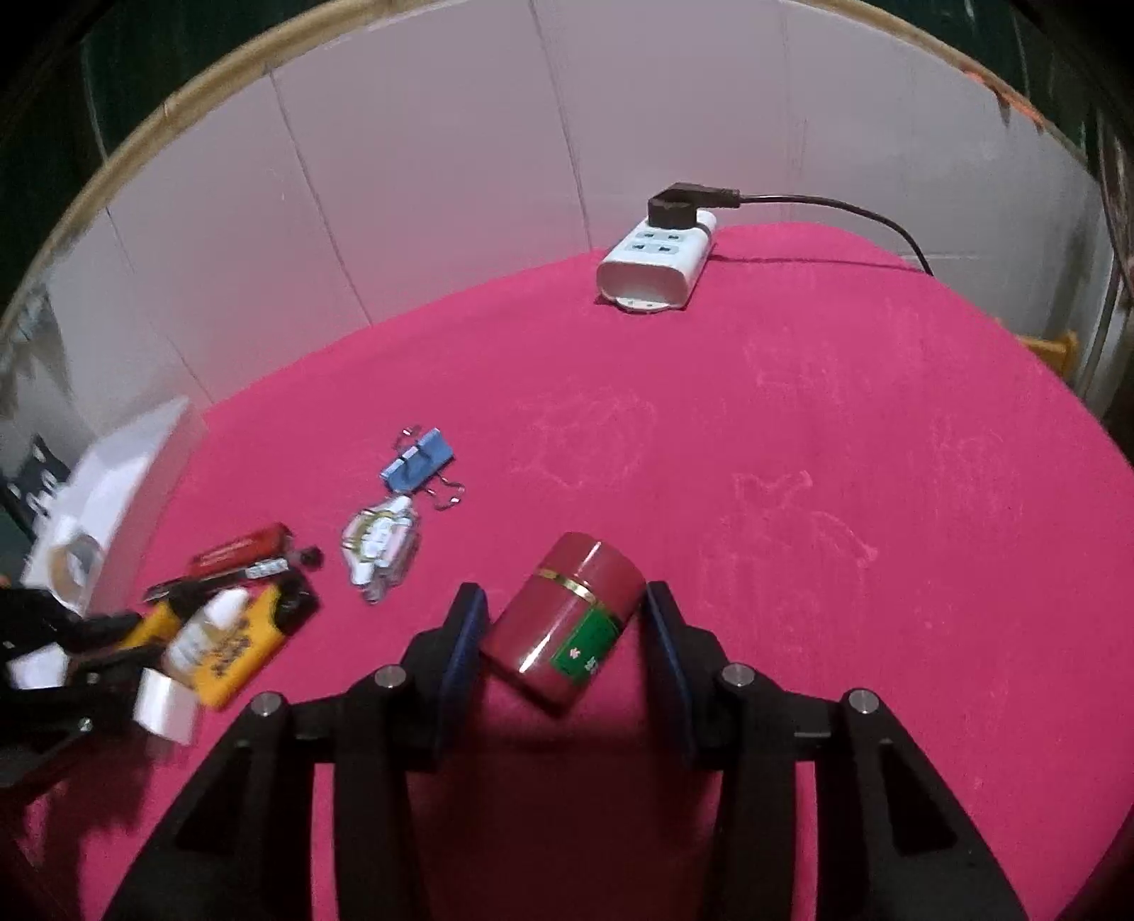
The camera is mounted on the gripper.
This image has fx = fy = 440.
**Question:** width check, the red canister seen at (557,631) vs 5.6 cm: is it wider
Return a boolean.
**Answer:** False

